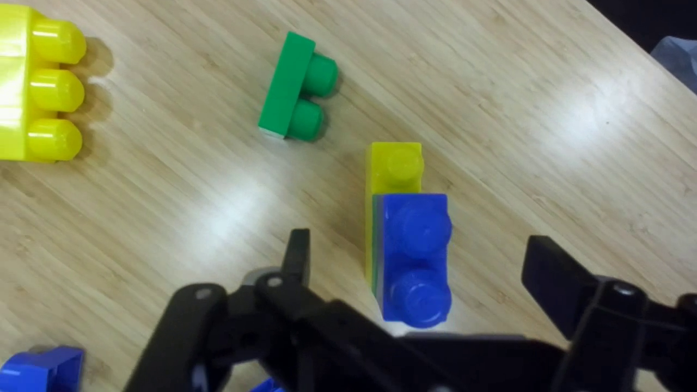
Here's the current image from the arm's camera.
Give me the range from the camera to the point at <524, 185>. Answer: That's 29.4 centimetres.
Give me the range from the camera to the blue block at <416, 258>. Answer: That's 19.8 centimetres.
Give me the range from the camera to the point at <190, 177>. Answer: That's 28.6 centimetres.
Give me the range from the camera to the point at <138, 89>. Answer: That's 28.2 centimetres.
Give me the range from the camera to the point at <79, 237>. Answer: That's 28.5 centimetres.
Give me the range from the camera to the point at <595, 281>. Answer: That's 12.5 centimetres.
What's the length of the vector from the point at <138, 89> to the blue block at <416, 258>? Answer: Roughly 22.7 centimetres in a straight line.
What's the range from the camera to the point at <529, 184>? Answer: It's roughly 29.4 centimetres from the lens.
